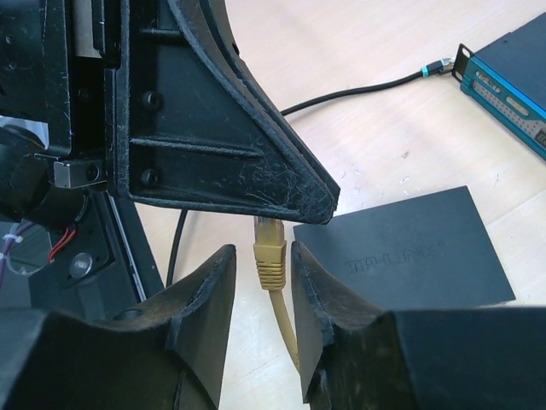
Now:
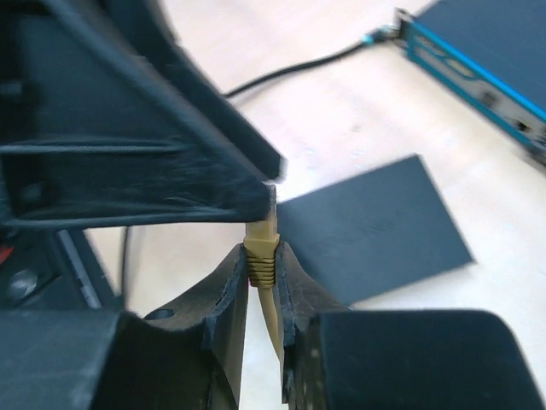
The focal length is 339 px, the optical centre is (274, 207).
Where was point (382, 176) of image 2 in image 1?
[427, 204]
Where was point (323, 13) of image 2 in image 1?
[383, 42]
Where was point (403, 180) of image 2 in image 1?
[448, 210]
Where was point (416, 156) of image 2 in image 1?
[466, 188]
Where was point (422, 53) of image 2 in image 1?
[480, 88]
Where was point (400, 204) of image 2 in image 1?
[443, 233]
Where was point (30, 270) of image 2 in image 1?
[88, 253]
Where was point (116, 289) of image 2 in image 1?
[165, 280]
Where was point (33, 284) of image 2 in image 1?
[89, 266]
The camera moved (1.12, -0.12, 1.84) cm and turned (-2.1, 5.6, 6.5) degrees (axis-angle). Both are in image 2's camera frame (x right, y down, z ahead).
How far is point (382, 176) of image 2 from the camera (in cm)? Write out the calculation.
Same point in image 1: (427, 204)
Lens distortion: small
With the camera's turn undone = (427, 204) rotated by (2.1, -5.6, -6.5) degrees = (387, 177)
Parallax in x = 387 − 382 = 5 px, too small to triangulate
Depth by eye ≈ 28.4 cm
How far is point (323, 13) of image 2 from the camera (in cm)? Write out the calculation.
Same point in image 1: (383, 42)
Lens distortion: small
With the camera's turn undone = (383, 42) rotated by (2.1, -5.6, -6.5) degrees = (329, 21)
Parallax in y = 21 − 13 = 8 px, too small to triangulate
Depth by eye ≈ 39.0 cm
